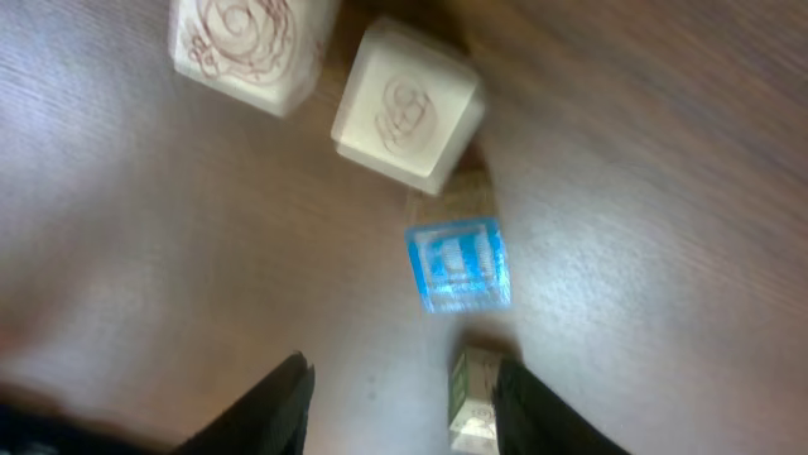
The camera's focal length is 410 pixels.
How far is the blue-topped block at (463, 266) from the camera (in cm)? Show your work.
Physical span ≈ 2.9 cm
Edges: (414, 273), (505, 261)
Apparent span = √((505 − 414)² + (273 − 261)²) = 92 px
Distance from the camera = focal length × physical span / apparent span = 410 × 2.9 / 92 = 12.9 cm
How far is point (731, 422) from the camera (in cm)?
20.3
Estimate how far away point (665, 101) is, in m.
0.12
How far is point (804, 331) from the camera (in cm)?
16.7
